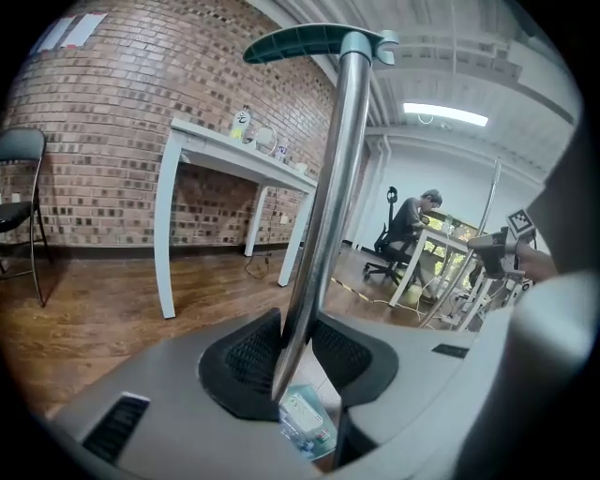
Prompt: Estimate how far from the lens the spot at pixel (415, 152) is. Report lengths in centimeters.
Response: 230.8 centimeters.

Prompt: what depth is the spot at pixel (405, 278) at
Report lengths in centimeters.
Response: 99.9 centimeters.

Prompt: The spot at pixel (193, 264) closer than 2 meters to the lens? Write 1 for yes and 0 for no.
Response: 1

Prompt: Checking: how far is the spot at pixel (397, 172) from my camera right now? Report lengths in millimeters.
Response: 2571 millimeters.

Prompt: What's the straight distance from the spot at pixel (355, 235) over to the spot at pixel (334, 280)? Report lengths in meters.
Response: 2.078 meters.

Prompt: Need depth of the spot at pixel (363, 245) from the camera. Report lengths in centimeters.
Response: 300.2 centimeters.

